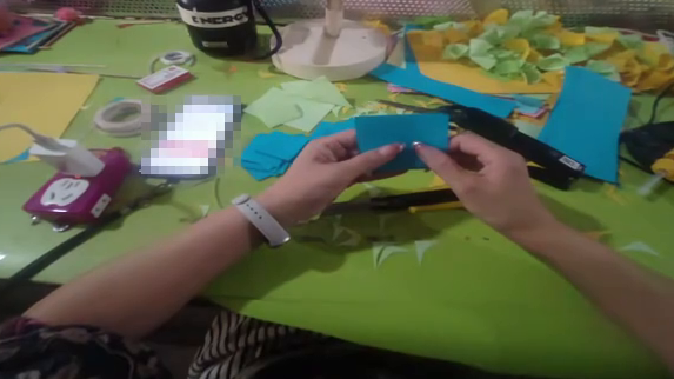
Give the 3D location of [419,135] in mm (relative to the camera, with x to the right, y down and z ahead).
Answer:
(71, -61, 310)

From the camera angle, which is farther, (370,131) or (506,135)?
(506,135)

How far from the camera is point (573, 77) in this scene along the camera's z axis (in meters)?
0.469

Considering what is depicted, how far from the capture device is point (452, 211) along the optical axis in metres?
0.389

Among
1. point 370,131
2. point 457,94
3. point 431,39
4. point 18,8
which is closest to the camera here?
point 370,131

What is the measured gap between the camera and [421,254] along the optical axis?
363 mm

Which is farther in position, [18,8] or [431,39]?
[18,8]

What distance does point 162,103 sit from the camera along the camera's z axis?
1.481 ft

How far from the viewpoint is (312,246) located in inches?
14.36

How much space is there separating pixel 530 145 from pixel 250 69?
0.415 metres

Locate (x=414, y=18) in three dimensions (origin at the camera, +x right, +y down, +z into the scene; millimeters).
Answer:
(143, -401, 592)

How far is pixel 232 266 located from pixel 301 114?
259 mm

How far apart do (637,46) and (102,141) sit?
811 mm

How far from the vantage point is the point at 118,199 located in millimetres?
386

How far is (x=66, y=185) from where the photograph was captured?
36.2 centimetres

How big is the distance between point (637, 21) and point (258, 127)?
72.0 cm

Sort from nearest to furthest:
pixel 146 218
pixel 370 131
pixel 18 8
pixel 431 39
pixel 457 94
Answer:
pixel 370 131, pixel 146 218, pixel 457 94, pixel 431 39, pixel 18 8

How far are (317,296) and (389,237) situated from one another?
0.304 feet

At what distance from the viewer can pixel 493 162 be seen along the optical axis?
0.963ft

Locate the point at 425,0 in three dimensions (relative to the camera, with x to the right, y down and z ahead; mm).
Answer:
(178, -487, 641)

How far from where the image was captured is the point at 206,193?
0.399m

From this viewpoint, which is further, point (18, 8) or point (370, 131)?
point (18, 8)

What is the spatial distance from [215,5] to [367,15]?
28.4 centimetres
